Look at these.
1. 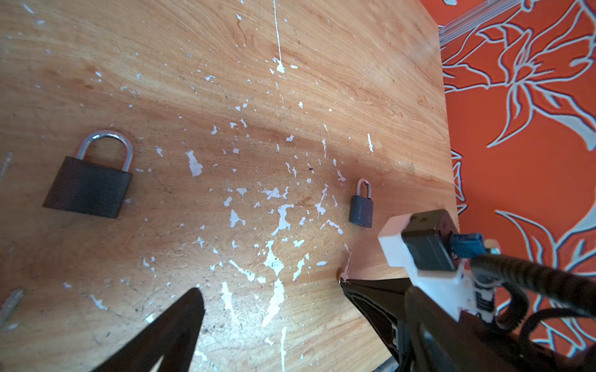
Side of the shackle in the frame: left.
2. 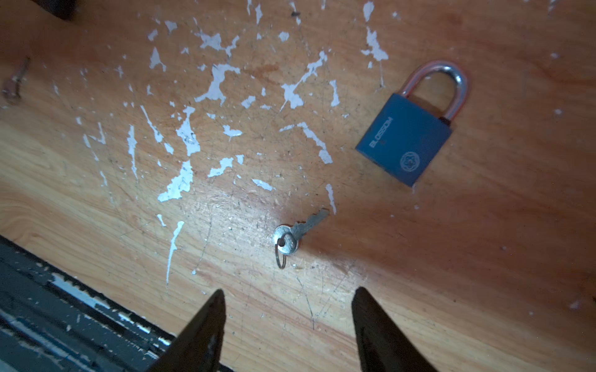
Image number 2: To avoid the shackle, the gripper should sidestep left.
